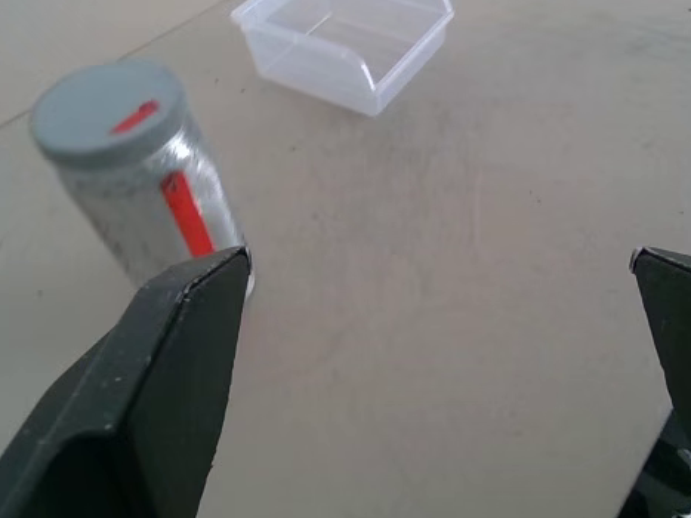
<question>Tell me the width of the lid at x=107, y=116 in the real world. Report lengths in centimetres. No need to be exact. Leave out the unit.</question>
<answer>5</answer>
